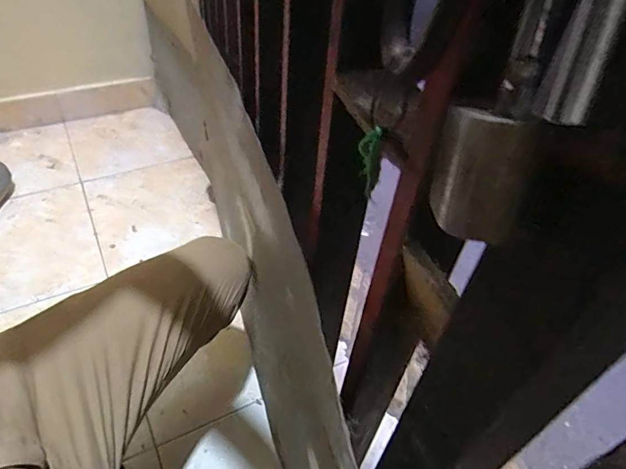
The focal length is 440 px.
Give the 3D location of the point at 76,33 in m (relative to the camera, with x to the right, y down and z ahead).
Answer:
(-0.761, -0.648, 1.338)

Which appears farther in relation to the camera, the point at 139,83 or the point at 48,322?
the point at 139,83

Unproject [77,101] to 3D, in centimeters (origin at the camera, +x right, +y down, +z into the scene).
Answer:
(-83.3, -47.2, 147.4)

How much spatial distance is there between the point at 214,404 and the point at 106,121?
1.135m

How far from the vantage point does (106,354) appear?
48.4cm

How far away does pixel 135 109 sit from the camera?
59.54 inches

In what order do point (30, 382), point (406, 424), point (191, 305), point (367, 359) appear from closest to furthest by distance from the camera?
point (406, 424)
point (367, 359)
point (30, 382)
point (191, 305)

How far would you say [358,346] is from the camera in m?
0.273

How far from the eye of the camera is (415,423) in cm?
21.6

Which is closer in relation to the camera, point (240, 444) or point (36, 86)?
point (240, 444)

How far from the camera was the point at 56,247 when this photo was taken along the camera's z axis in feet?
3.301

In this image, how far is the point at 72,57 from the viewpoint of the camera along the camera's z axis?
1.368 metres

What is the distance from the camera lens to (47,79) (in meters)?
1.365

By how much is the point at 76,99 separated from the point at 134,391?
4.412 feet

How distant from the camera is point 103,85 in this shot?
4.743 feet

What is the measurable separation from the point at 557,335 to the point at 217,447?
67.2 cm

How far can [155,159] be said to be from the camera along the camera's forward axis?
1.323m

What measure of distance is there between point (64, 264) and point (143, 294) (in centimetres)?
55.7

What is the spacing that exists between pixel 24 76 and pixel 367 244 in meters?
1.495

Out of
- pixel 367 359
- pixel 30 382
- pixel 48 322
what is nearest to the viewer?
pixel 367 359

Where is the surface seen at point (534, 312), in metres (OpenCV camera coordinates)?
(0.082, 0.029, 0.170)

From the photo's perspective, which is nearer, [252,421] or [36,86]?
[252,421]

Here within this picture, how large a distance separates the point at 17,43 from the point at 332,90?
4.944 feet
